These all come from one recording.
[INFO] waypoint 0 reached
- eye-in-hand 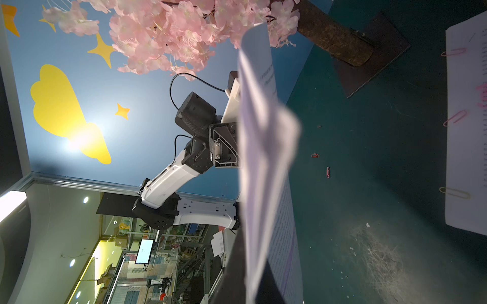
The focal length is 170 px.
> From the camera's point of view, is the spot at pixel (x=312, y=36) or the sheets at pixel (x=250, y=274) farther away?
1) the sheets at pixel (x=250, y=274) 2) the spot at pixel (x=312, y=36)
2) the spot at pixel (x=312, y=36)
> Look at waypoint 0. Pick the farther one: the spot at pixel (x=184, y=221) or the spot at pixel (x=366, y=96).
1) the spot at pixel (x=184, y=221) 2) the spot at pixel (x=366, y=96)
1) the spot at pixel (x=184, y=221)
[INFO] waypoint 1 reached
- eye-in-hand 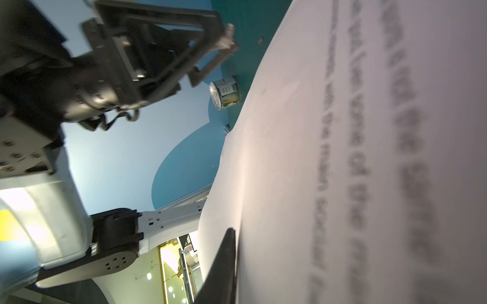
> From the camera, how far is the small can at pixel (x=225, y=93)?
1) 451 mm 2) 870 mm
1) 451 mm
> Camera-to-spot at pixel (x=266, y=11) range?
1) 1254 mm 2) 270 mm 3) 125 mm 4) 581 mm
2) 270 mm
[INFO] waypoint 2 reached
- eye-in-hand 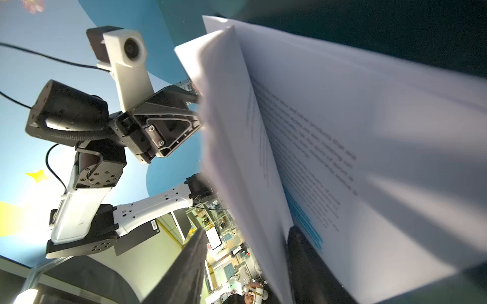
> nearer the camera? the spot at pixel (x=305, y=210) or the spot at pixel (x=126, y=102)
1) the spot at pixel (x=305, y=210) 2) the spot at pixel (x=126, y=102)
1) the spot at pixel (x=305, y=210)
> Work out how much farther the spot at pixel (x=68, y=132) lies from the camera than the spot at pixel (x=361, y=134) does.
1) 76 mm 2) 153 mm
2) 153 mm
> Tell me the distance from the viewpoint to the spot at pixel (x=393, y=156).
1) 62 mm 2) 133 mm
1) 62 mm
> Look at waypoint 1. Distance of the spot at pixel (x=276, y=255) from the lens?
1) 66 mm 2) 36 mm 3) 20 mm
1) 66 mm
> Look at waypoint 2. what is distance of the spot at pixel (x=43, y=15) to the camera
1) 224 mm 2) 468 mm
2) 468 mm
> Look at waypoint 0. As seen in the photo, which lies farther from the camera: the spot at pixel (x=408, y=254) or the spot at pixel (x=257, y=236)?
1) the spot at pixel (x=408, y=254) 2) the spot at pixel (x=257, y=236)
1) the spot at pixel (x=408, y=254)
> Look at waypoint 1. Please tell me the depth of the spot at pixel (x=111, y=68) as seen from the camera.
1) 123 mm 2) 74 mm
1) 123 mm
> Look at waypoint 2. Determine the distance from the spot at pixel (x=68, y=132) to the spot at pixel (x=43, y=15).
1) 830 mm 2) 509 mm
2) 509 mm
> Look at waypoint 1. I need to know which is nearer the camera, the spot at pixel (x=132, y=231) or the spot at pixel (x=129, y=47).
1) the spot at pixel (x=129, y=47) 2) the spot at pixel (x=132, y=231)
1) the spot at pixel (x=129, y=47)
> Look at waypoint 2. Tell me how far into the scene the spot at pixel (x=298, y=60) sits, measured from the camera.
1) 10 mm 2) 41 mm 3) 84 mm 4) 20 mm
3) 84 mm
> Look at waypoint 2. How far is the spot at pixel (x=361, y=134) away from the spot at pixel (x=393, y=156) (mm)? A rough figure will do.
12 mm
